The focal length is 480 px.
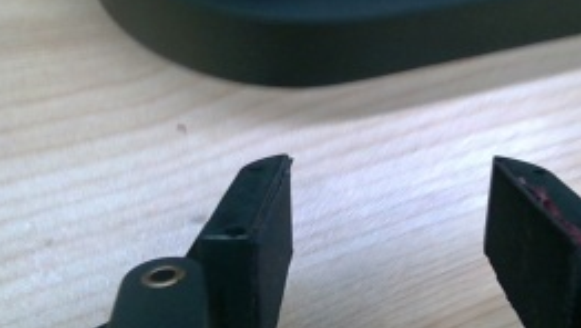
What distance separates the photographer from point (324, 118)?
0.497 feet

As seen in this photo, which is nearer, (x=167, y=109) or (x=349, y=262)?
(x=349, y=262)

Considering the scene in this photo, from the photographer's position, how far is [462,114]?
153 millimetres

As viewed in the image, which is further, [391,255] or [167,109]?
[167,109]

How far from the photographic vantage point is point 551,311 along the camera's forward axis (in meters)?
0.072

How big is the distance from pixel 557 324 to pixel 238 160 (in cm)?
9.6

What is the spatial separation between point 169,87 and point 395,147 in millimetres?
73

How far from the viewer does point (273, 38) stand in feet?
0.450

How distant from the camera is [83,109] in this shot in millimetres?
152

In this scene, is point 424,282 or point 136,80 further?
point 136,80

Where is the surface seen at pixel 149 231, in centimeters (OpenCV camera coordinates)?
(-3.7, 1.8, 13.3)

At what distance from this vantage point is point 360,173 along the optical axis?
0.466 ft

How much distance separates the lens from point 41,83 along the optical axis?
15.7 cm

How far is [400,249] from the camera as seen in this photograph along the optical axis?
0.130 metres

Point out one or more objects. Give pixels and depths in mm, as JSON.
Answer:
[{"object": "black oval tray", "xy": [406, 25], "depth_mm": 140}]

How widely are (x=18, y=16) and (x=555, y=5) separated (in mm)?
179

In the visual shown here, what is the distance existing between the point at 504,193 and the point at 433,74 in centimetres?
8.2

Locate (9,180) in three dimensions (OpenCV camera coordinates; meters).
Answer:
(-0.076, 0.005, 0.140)
